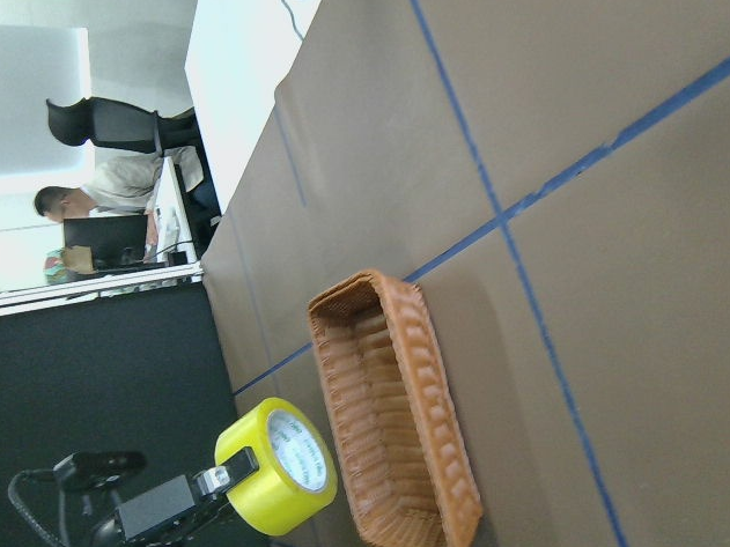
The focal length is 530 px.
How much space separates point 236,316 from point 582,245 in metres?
1.07

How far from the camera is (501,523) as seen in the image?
582 mm

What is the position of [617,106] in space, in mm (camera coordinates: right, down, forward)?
(183, -121, 387)

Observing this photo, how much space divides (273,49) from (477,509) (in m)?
0.97

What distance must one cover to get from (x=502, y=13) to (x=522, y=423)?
383 millimetres

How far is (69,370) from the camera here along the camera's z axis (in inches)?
56.13

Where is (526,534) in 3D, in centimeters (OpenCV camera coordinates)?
(16.6, 26.9, 54.9)

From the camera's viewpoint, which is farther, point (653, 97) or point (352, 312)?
point (352, 312)

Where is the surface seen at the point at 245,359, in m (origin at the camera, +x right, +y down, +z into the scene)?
(-0.303, 0.218, 1.363)

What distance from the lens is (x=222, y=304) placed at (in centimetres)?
148.3

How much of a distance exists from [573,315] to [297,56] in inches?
23.28

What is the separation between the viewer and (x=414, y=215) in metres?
0.63

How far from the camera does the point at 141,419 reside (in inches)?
57.28

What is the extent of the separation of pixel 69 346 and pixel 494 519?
1.27 m

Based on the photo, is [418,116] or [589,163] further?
[418,116]

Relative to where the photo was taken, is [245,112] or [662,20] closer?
[662,20]

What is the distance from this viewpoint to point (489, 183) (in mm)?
512

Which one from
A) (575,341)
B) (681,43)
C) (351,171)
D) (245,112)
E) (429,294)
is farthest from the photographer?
(245,112)

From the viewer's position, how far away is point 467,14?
0.50m

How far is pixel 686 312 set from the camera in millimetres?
369

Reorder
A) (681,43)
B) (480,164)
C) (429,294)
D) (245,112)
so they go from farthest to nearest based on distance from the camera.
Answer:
(245,112)
(429,294)
(480,164)
(681,43)

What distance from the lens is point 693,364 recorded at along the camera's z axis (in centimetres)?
37.0

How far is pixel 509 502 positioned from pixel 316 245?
48.5 centimetres
